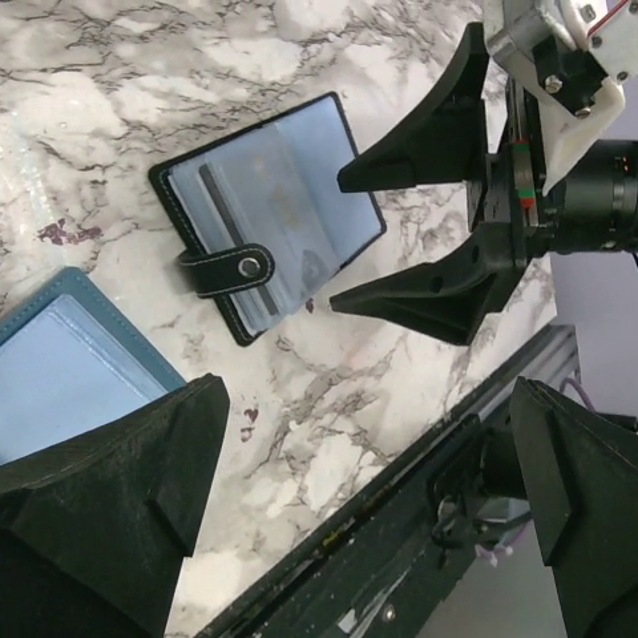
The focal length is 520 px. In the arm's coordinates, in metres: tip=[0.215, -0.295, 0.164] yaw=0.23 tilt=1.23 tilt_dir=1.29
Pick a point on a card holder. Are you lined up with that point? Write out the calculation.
Card holder: at (263, 219)
Spot straight below the gripper: (123, 385)
Error right in the image ~ 0.067 m
Error up in the image ~ 0.088 m
Image right, in the arm's axes = (cos(yaw), sin(yaw)) = (cos(0.23), sin(0.23)) = (0.974, 0.228)
Image up, in the arm's axes = (-sin(yaw), cos(yaw)) = (-0.228, 0.974)
Move = error right * image right + error up * image up = 0.067 * (0.974, 0.228) + 0.088 * (-0.228, 0.974) = (0.045, 0.101) m
Target = tip + move = (0.215, -0.295) + (0.045, 0.101) = (0.260, -0.194) m
Length of the move = sqrt(0.045**2 + 0.101**2) = 0.111 m
Lined up (within 0.02 m)? 0.111 >= 0.02, so no
